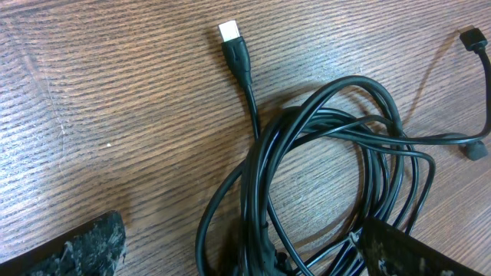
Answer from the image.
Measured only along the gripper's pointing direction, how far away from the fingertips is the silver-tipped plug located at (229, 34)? 1.8 in.
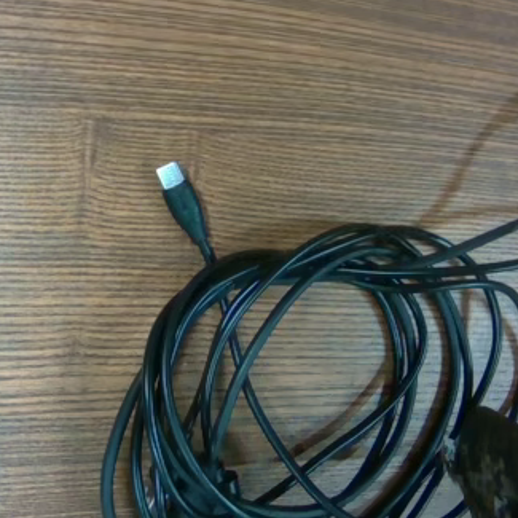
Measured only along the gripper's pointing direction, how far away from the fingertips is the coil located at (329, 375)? 3.3 in.
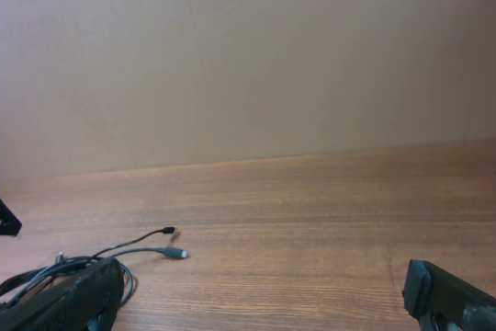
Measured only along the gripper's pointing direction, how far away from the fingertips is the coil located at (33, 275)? 8.4 in.
